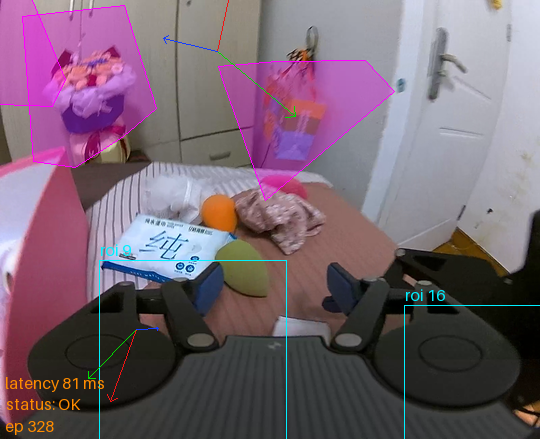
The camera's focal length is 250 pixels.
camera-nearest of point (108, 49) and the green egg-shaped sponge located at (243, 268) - The green egg-shaped sponge located at (243, 268).
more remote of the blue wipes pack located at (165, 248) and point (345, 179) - Point (345, 179).
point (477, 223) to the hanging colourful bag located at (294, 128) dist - 125 cm.
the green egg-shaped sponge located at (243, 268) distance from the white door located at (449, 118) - 82 cm.
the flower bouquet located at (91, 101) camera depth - 44 cm.
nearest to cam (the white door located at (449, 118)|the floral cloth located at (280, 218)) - The floral cloth.
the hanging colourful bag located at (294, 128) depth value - 69 cm.
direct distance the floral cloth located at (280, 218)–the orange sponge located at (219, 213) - 7 cm.
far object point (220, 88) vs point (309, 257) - Point (220, 88).
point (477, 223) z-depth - 111 cm.
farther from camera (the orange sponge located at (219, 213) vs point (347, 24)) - Point (347, 24).
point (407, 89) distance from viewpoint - 51 cm.
